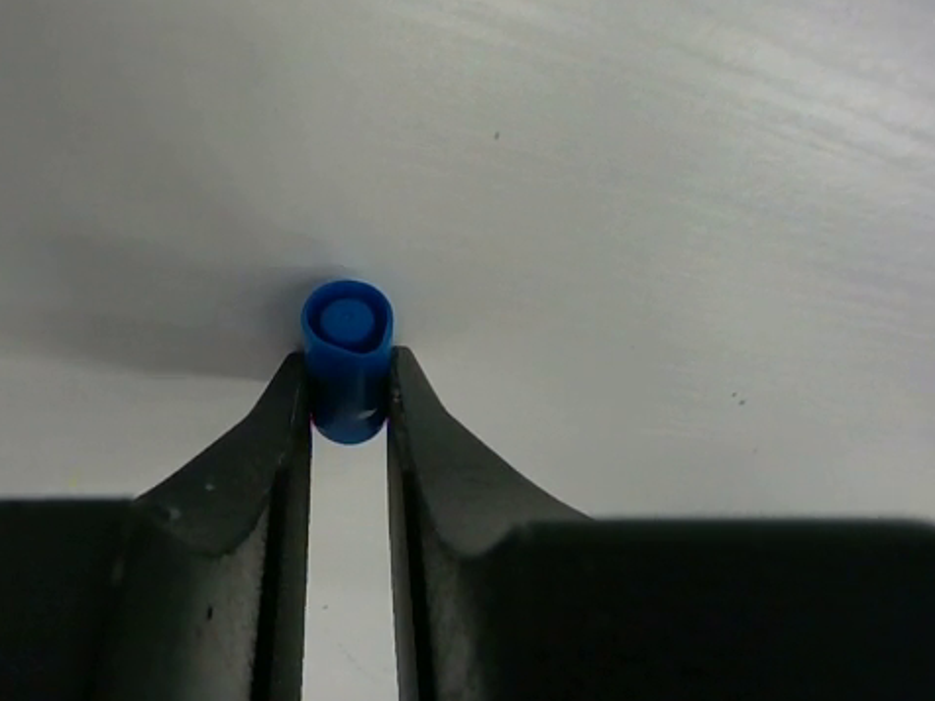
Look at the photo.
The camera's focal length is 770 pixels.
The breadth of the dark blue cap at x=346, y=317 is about 1.4 centimeters.
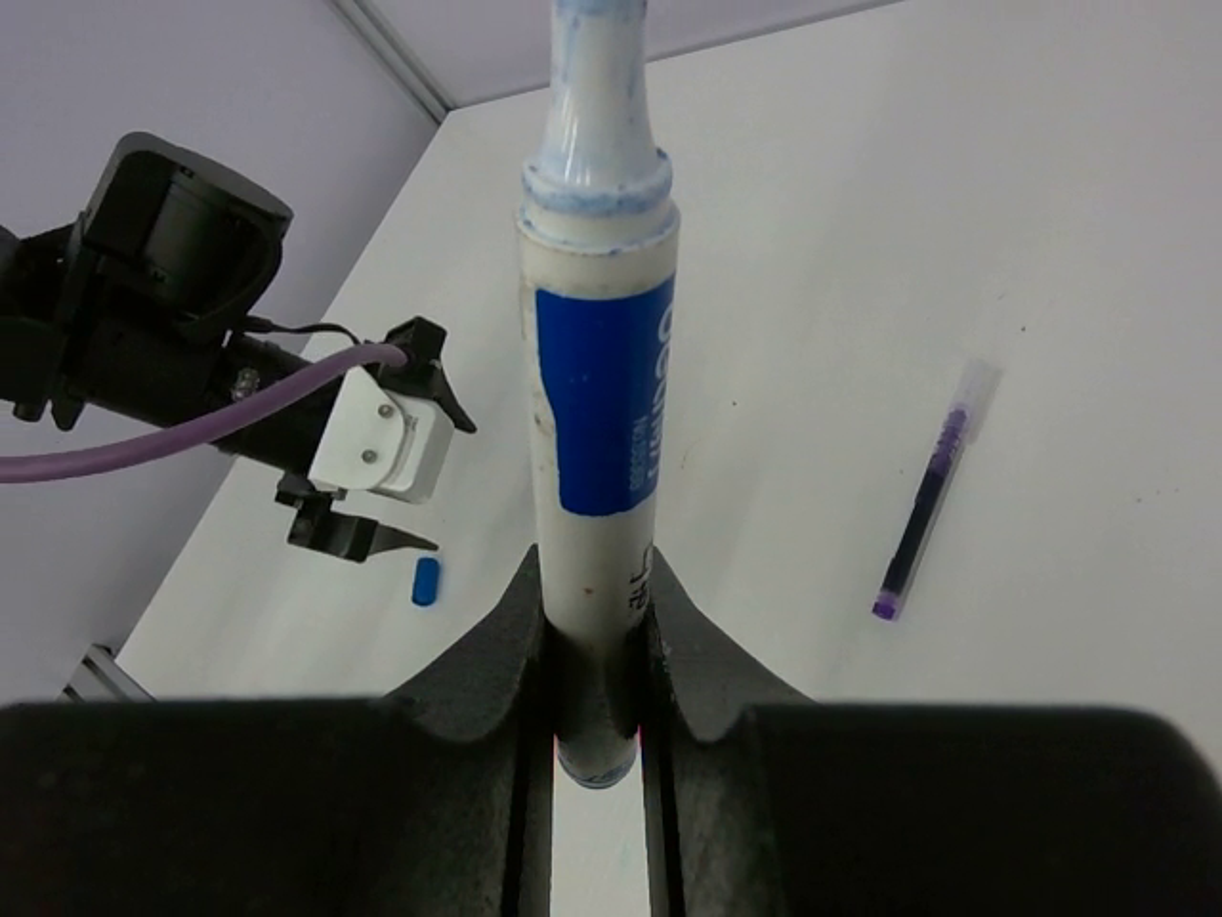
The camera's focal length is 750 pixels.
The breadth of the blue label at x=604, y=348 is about 1.2 centimeters.
